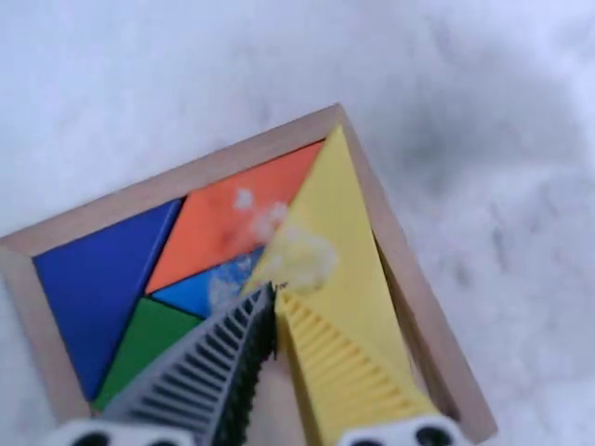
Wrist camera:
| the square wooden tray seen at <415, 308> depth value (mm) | 142 |
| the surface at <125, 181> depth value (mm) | 137 |
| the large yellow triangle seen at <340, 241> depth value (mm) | 136 |
